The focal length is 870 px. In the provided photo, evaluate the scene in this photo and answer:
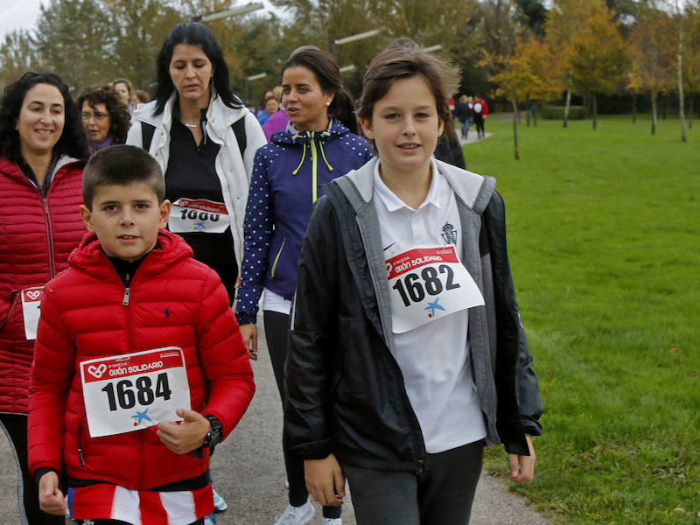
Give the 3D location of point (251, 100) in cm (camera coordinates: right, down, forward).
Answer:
(-747, -1231, 6560)

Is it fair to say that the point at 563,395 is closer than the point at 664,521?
No

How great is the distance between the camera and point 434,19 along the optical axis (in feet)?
186

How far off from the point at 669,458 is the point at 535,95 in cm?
2612

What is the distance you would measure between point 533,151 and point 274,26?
43687 mm

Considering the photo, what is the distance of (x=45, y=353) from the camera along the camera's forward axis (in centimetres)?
271

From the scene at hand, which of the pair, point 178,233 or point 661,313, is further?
point 661,313

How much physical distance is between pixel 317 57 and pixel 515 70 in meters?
25.5

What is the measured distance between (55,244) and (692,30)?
130ft

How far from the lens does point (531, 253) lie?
42.6 feet

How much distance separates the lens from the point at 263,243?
3.98m

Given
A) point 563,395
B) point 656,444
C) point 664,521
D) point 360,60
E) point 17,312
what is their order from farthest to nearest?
point 360,60
point 563,395
point 656,444
point 664,521
point 17,312

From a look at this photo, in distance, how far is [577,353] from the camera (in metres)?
7.65

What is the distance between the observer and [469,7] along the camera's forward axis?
60.2 metres

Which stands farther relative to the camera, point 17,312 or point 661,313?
point 661,313

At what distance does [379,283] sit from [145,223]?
31.6 inches

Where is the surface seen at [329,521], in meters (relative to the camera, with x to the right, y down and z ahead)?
(-0.10, 1.21, 4.02)

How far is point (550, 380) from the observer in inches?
268

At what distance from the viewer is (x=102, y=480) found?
2.67 meters

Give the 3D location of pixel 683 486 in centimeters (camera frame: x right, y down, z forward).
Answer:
(181, 121, 472)

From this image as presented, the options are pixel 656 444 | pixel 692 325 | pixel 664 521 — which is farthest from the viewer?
pixel 692 325

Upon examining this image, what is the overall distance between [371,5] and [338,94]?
5247cm

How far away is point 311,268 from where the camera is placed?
2.47 meters
